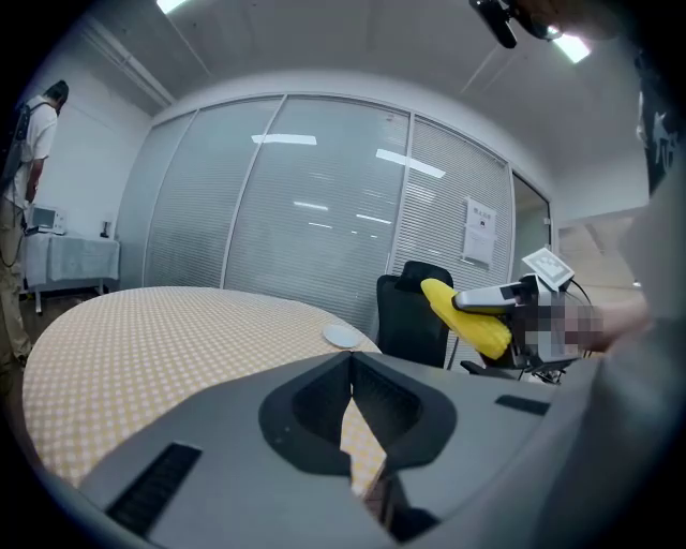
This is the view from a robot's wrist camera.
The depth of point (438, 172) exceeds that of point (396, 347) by 183 mm.
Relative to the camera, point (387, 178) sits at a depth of 987 mm.
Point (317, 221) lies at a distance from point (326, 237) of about 117 mm.
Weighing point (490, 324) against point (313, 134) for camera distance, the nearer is point (490, 324).
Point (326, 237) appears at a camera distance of 985 mm.
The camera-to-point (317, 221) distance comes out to 980 mm.
